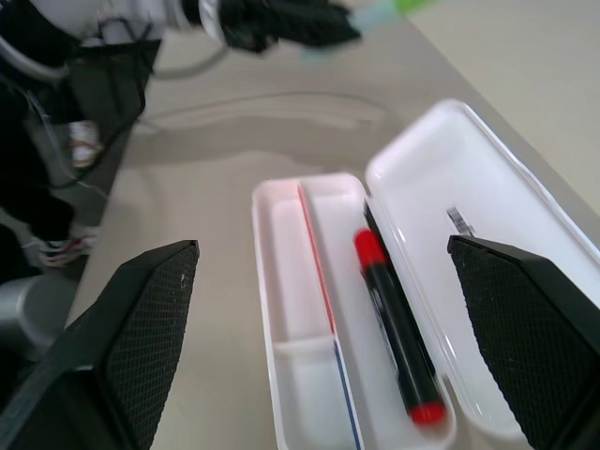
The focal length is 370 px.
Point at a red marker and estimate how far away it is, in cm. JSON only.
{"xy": [424, 403], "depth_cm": 18.1}
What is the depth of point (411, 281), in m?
0.220
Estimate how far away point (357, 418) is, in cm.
19.2
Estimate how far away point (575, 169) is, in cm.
30.4
